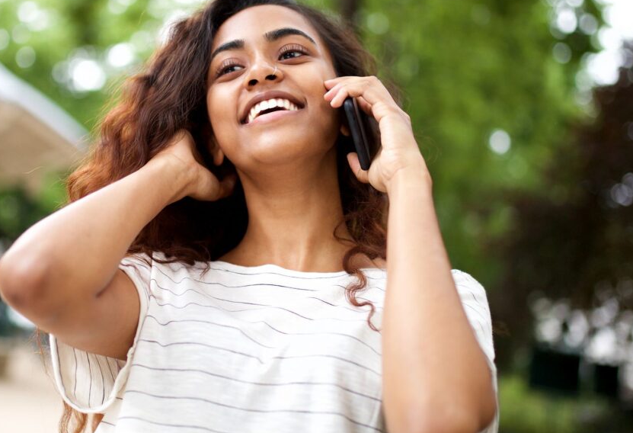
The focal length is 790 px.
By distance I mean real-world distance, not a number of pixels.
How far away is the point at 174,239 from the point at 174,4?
912cm

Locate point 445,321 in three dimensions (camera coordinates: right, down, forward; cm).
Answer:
(27, 22, 164)

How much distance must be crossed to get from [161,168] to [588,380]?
11.1 m

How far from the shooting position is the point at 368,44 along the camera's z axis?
6.76 m

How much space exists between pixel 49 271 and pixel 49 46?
680 inches

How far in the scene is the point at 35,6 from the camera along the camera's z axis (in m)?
16.7

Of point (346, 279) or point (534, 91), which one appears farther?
point (534, 91)

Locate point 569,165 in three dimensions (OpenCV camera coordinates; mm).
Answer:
(3551, -722, 11032)

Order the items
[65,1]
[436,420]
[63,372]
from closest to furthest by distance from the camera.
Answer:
[436,420]
[63,372]
[65,1]

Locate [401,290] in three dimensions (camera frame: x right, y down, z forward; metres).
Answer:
(0.18, 0.16, 1.69)

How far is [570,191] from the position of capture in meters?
10.9

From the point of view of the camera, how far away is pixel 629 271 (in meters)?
10.0

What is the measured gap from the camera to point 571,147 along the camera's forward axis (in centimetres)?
1106

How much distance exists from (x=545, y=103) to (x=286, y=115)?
10605mm

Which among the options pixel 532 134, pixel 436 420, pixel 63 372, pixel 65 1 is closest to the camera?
pixel 436 420

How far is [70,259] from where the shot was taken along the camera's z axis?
179 cm

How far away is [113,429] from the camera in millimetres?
1932

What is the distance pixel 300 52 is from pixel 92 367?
1.08m

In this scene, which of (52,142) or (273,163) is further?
(52,142)

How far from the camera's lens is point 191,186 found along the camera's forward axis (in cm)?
223

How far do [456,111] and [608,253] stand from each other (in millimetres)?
2970

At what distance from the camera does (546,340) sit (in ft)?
41.1

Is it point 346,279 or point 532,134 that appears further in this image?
point 532,134
